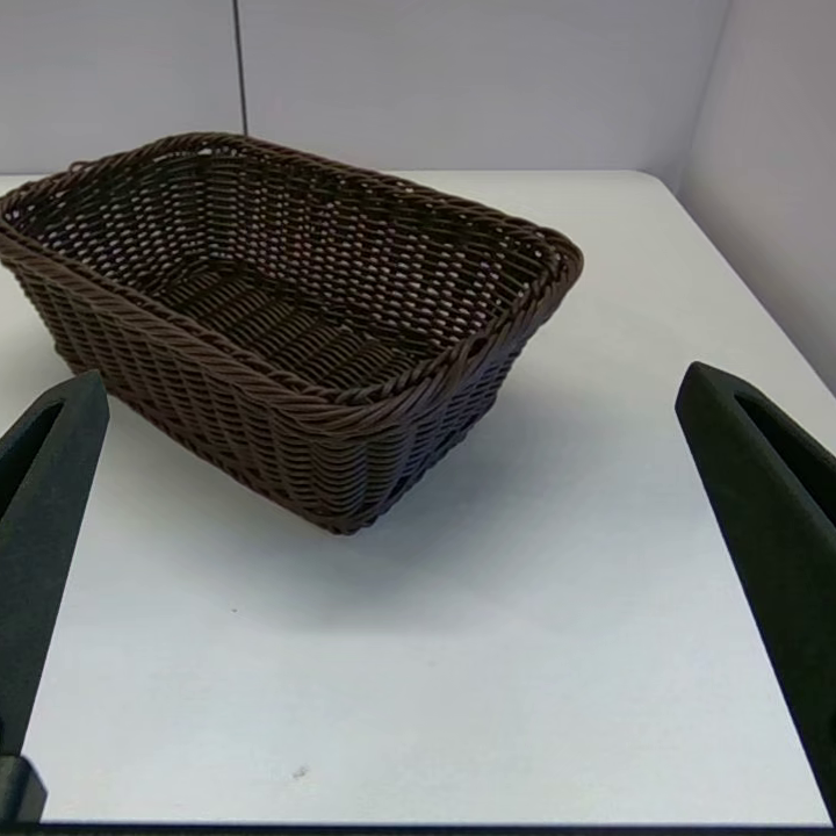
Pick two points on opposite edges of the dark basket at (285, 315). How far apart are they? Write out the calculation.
Physical size ≈ 19.4 cm
Edges: (154, 424), (333, 161)
Apparent size = √((333 - 154)² + (424 - 161)²) = 318 px
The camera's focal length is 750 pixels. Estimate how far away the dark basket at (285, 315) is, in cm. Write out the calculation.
Distance = focal length · physical size / apparent size = 750 · 19.4 / 318 = 45.8 cm
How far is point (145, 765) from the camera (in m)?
0.28
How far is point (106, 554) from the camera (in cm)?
35.3
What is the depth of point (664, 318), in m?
0.49
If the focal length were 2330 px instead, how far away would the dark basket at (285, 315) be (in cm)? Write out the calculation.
Distance = focal length · physical size / apparent size = 2330 · 19.4 / 318 = 142.1 cm
